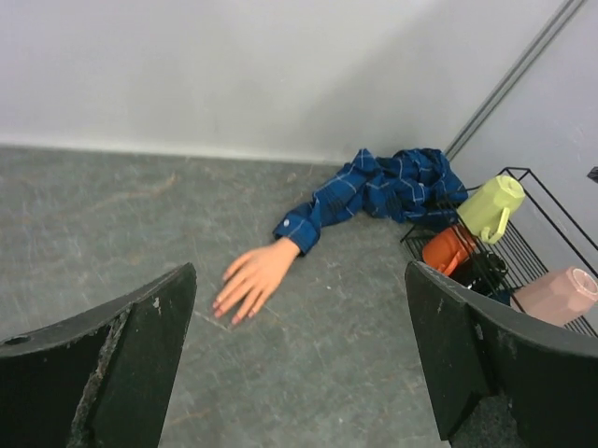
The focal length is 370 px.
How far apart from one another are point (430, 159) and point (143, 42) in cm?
70.1

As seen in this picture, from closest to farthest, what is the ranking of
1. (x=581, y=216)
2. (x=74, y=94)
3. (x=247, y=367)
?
(x=247, y=367) < (x=74, y=94) < (x=581, y=216)

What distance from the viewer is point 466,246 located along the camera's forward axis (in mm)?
736

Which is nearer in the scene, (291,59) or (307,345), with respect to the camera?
(307,345)

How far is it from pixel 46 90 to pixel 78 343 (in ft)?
2.414

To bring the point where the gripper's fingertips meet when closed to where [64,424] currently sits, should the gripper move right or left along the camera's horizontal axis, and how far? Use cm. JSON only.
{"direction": "left", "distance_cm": 4.4}

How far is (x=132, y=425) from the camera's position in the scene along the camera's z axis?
0.311 ft

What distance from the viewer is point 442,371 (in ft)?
0.362

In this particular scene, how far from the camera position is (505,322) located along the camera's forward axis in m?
0.085

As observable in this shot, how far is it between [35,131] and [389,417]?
81.2 centimetres

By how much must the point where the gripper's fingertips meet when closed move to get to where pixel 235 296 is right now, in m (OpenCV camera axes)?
(-0.111, 0.099, 0.457)

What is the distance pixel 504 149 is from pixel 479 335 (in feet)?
3.370

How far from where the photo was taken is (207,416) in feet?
1.643

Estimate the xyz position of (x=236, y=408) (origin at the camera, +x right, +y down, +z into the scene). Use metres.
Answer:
(-0.096, 0.262, 0.520)

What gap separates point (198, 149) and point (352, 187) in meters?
0.352

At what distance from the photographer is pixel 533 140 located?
0.894m

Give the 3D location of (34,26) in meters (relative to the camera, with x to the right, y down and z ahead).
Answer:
(-0.413, -0.304, 0.555)

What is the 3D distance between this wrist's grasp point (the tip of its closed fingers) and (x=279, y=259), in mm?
515

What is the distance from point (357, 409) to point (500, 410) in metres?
0.562

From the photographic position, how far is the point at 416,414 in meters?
0.604

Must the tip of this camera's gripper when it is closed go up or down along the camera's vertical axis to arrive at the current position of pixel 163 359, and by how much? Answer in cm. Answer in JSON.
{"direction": "down", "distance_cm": 2.4}

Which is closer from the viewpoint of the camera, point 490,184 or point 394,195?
point 490,184

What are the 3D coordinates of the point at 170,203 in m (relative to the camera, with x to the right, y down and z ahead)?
(-0.257, -0.041, 0.703)

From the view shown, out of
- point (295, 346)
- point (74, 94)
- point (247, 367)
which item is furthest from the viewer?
point (74, 94)

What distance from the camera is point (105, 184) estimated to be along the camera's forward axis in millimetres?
681

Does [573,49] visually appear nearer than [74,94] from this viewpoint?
No

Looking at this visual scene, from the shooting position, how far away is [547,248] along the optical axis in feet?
2.860
